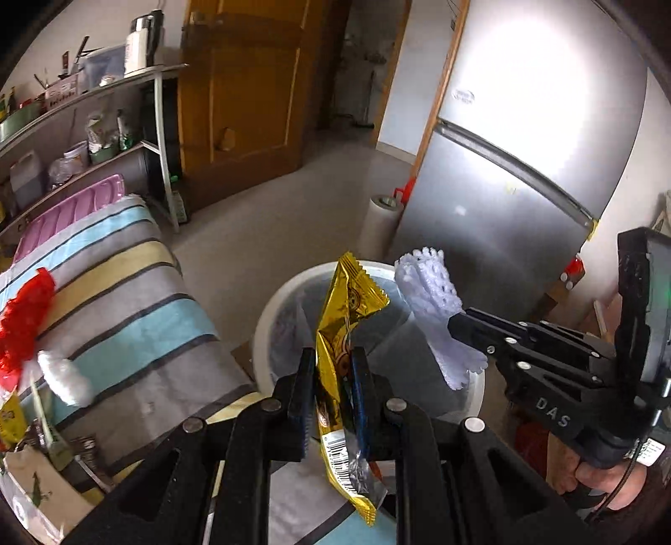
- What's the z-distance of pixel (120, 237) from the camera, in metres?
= 0.227
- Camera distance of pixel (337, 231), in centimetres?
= 117.4
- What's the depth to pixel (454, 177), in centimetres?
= 55.0
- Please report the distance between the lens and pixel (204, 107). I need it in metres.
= 0.801
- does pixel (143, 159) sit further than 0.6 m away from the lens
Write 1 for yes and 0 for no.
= 1
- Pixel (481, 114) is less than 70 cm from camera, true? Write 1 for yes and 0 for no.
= 1
